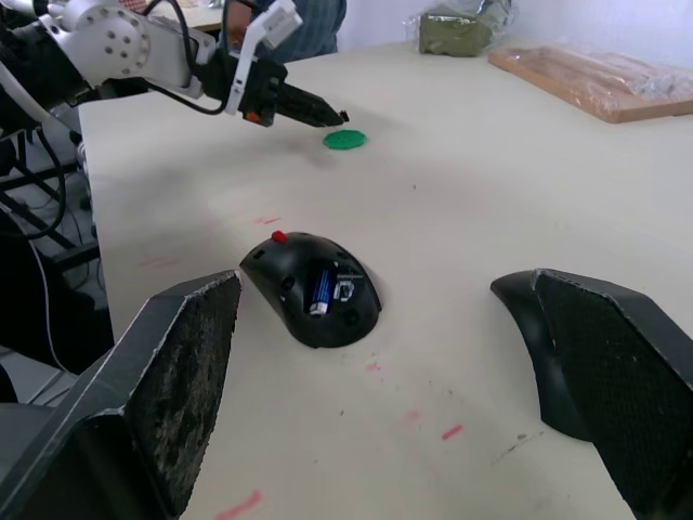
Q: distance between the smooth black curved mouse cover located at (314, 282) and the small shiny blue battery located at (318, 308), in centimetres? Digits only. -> 1.8
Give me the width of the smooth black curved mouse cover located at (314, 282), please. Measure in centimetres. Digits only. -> 5.8
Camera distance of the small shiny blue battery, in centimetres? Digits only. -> 24.5
